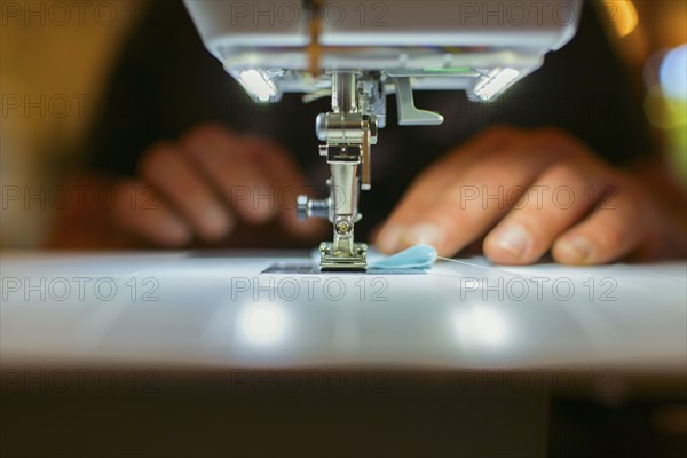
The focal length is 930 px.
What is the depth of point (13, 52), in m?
0.498
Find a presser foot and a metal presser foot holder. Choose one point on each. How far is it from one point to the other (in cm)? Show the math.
Presser foot: pixel (342, 258), depth ≈ 36.2 cm
Metal presser foot holder: pixel (344, 168), depth ≈ 35.3 cm
Difference in the image plane ≈ 3.4 cm
Depth difference = 36.2 - 35.3 = 0.9 cm
Straight-line distance = √(difference in the image plane² + depth difference²) = √(3.4² + 0.9²) = 3.5 cm
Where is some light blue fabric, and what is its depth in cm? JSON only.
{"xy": [408, 259], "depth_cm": 36.0}
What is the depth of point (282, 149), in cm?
48.3
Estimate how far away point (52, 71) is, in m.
0.499
